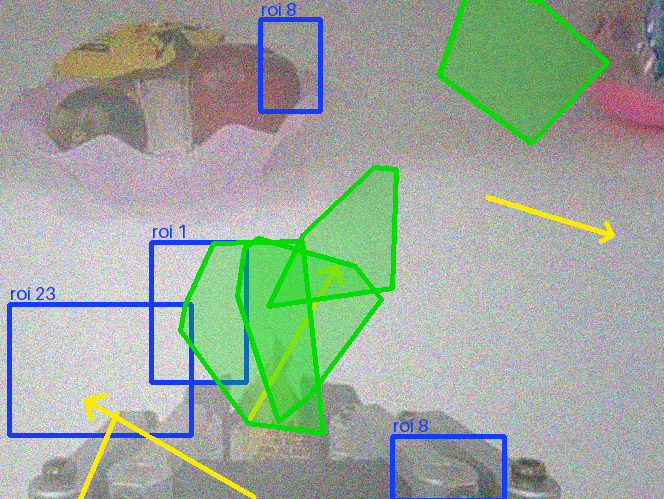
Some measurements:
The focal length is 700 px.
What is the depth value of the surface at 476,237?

Maybe 42.2 centimeters.

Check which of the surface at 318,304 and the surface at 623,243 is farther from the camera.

It would be the surface at 623,243.

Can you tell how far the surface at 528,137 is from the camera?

55.2 centimeters.

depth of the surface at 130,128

Approximately 44.6 centimeters.

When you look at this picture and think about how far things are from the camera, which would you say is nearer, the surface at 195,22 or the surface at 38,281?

It's the surface at 38,281.

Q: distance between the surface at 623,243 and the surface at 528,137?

Just about 15.4 centimeters.

